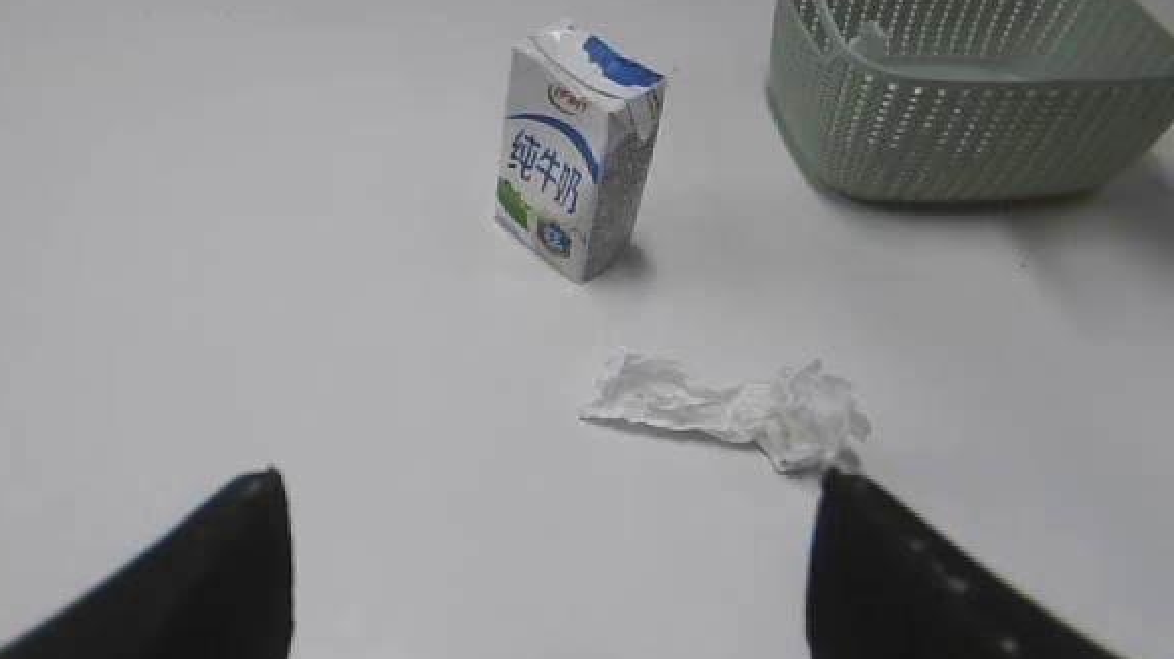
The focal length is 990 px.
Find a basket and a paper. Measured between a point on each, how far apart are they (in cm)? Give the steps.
Basket: at (956, 61), depth: about 63.5 cm
Paper: at (803, 415), depth: about 37.9 cm
Difference across the image: about 25.3 cm
Depth difference = 63.5 - 37.9 = 25.6 cm
Total distance = sqrt(difference across the image^2 + depth difference^2) = sqrt(25.3^2 + 25.6^2) = 36.0 cm
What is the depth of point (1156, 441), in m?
0.416
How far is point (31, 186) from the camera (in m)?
0.482
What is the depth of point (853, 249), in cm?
49.1
